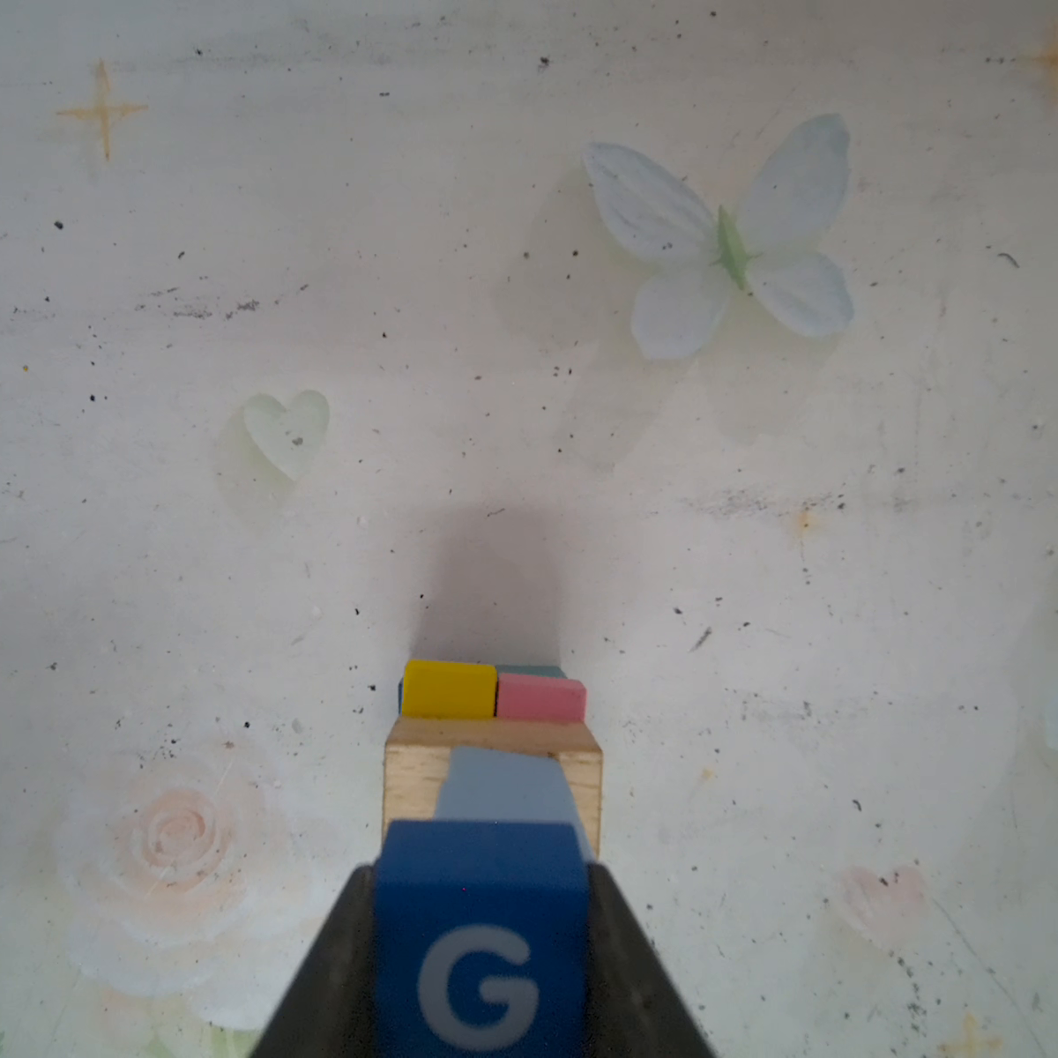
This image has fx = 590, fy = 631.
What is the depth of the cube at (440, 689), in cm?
19.0
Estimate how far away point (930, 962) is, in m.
0.239
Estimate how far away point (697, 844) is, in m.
0.238
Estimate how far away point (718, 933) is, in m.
0.238
